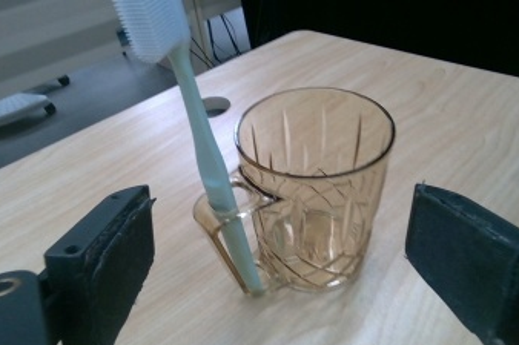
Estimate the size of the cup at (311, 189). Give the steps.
Real span ≈ 11.9 cm
Edges: (308, 288), (316, 88)
Apparent span = √((316 - 308)² + (288 - 88)²) = 200 px
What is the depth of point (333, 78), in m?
0.408
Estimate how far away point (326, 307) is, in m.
0.199
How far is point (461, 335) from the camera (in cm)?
17.7
